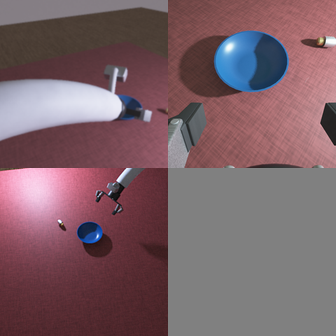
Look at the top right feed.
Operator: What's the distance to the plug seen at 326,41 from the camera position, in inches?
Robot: Close to 10.5 in.
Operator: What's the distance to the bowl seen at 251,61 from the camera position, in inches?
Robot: Close to 10.5 in.
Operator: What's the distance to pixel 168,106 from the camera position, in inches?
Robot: Close to 9.1 in.
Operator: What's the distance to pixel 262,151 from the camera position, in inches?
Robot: Close to 7.9 in.
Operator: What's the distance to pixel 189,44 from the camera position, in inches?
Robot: Close to 11.4 in.
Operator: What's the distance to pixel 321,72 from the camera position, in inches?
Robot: Close to 10.2 in.
